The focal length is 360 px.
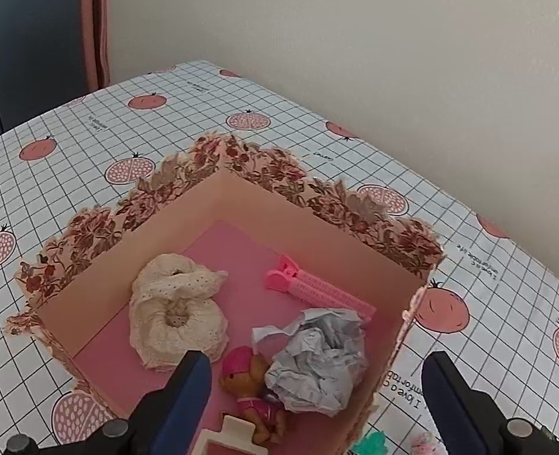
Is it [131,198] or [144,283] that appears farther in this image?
[144,283]

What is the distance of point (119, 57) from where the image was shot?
4.160ft

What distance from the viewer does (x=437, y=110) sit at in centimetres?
51.9

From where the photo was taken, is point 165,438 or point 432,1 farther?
point 432,1

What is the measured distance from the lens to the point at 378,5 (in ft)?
1.650

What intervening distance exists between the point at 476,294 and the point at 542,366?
12.2 cm

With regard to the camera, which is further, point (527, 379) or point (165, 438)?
point (527, 379)

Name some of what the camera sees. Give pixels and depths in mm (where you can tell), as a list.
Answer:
- small dog toy (252, 394): 246 mm
- floral cardboard box (258, 188): 345 mm
- cream lace scrunchie (176, 312)
- pink clip (316, 290): 325 mm

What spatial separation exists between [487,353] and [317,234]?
0.222m

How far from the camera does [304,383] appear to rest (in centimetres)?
22.4

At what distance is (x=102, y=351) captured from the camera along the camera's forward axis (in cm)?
28.0

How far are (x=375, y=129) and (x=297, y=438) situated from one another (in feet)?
1.754

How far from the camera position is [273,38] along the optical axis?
69.3cm

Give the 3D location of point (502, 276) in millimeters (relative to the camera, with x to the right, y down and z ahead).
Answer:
(288, 58, 399)

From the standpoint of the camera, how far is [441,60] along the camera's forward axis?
47.5 cm

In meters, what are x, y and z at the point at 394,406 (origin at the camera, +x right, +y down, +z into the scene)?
(0.099, 0.155, 0.274)

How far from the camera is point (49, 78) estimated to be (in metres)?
1.162

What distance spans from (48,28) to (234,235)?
1329 millimetres
